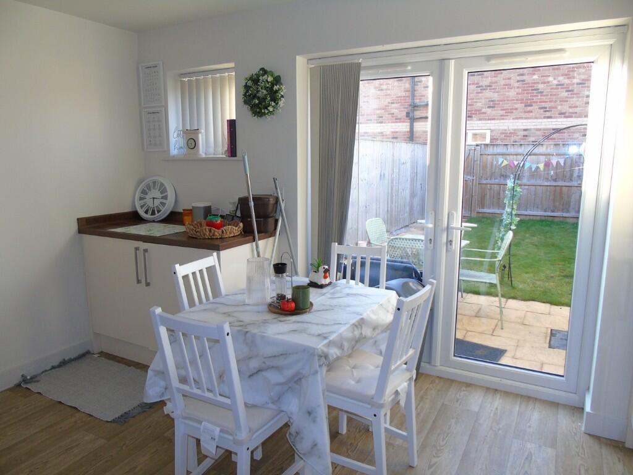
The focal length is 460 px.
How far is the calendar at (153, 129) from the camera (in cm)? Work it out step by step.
Edges: (153, 108), (155, 151)
Actual size ≈ 32.7 cm
Size in the image = sqrt((155 - 153)^2 + (151 - 108)^2) = 43 px
Distance from the camera = focal length * actual size / size in the image = 460 * 32.7 / 43 = 349.8 cm
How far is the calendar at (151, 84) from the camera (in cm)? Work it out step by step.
Edges: (150, 63), (153, 106)
Actual size ≈ 32.5 cm
Size in the image = sqrt((153 - 150)^2 + (106 - 63)^2) = 43 px
Distance from the camera = focal length * actual size / size in the image = 460 * 32.5 / 43 = 347.7 cm
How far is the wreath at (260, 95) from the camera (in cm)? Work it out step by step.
Edges: (263, 67), (263, 118)
Actual size ≈ 33.8 cm
Size in the image = 118 - 67 = 51 px
Distance from the camera = focal length * actual size / size in the image = 460 * 33.8 / 51 = 304.9 cm
